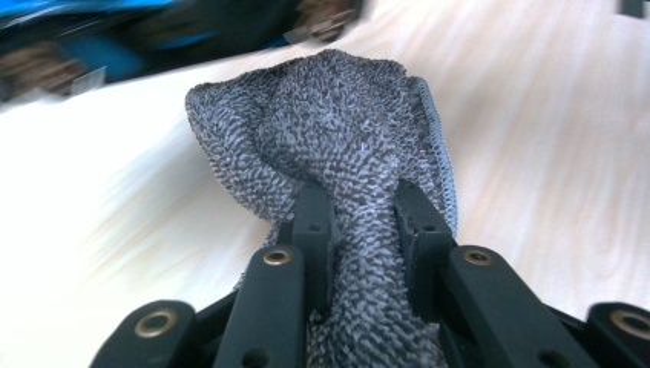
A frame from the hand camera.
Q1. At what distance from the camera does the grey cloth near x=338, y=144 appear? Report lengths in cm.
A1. 9.7

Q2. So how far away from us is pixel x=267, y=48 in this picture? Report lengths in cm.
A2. 11.0

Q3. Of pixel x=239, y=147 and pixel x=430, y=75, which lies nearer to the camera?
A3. pixel x=239, y=147

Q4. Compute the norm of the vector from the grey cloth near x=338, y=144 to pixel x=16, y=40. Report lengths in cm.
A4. 9.6

